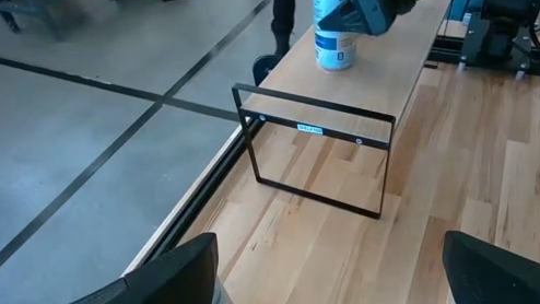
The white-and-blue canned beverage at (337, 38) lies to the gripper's right.
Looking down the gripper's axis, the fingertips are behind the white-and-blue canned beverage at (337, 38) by 16 inches.
